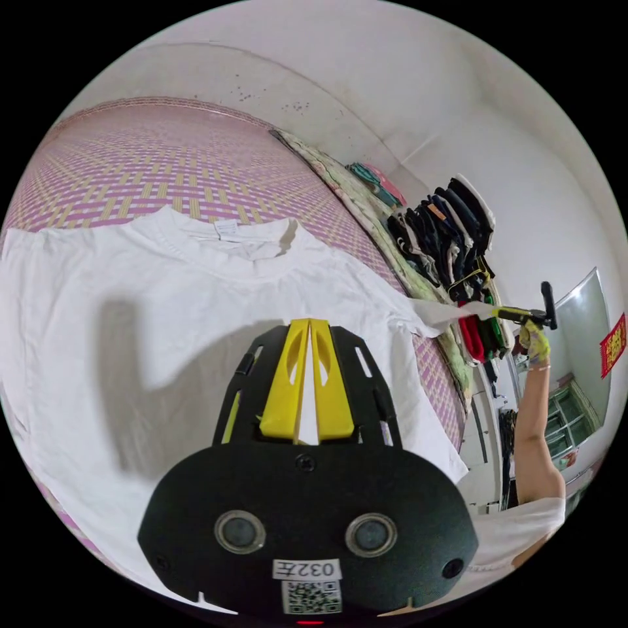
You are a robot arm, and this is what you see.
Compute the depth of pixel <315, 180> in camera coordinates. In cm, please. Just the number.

79.5

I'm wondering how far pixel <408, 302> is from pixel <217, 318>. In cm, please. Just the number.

55.4

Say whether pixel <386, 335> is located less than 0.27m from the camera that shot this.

nope

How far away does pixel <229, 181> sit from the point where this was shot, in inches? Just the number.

13.7

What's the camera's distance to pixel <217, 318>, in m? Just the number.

0.193

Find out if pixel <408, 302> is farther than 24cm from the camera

yep

